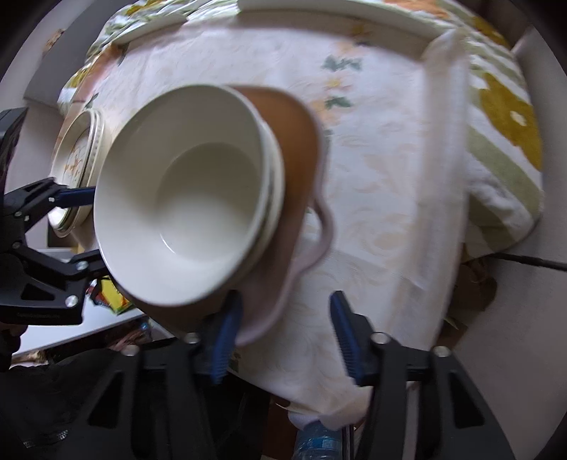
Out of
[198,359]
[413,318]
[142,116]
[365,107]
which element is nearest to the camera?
[198,359]

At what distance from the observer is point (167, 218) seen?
12.8 cm

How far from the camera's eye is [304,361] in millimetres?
149

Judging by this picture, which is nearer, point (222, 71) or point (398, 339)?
point (398, 339)

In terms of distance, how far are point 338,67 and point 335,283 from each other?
18.6 cm

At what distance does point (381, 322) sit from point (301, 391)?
87 mm

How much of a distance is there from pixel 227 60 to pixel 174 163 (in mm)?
146

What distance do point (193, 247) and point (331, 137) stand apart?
0.406ft

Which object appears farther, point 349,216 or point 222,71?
point 222,71

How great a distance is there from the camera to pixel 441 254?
10.4 cm

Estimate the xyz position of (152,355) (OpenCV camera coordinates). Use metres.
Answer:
(-0.053, 0.047, 0.067)

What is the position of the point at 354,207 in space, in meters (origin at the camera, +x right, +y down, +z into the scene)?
(0.048, -0.023, 0.144)

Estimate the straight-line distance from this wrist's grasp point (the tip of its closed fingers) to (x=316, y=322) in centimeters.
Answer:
3.6

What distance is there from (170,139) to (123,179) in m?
0.039

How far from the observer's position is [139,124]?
0.307ft

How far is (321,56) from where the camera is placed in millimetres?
148

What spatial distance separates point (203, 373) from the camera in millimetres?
60

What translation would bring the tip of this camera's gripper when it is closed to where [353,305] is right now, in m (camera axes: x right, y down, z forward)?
(0.047, 0.009, 0.014)

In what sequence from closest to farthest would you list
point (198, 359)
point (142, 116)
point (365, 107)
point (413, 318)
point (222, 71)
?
point (198, 359) → point (142, 116) → point (413, 318) → point (365, 107) → point (222, 71)

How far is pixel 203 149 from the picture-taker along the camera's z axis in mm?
122

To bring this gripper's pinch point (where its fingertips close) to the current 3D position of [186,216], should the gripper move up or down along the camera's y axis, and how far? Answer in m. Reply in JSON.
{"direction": "up", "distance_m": 0.051}

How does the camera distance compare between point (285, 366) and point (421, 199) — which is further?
point (285, 366)

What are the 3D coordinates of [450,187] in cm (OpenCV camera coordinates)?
(10.0, -3.2, 10.1)

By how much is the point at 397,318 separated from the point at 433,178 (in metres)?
0.101

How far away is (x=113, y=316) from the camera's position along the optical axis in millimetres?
796

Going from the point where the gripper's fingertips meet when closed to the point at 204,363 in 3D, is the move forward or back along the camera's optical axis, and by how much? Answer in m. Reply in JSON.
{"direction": "back", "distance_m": 0.065}

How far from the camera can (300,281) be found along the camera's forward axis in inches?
5.93
